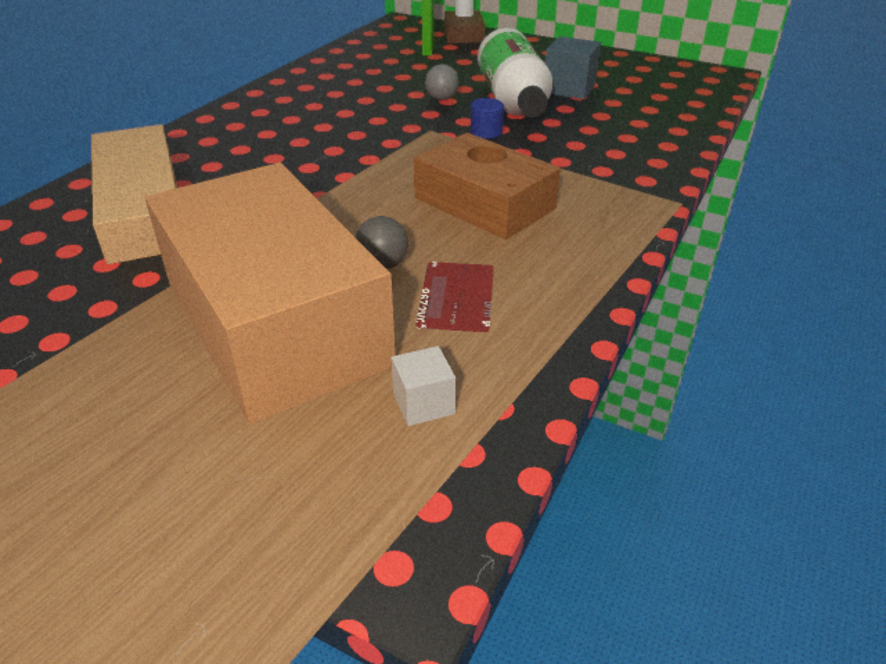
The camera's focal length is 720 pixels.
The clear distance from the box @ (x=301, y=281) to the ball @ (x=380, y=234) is 3 centimetres.
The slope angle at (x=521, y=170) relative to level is 0 deg.
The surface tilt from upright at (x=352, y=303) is 0 deg.
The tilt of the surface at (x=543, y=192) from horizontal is 90 deg.
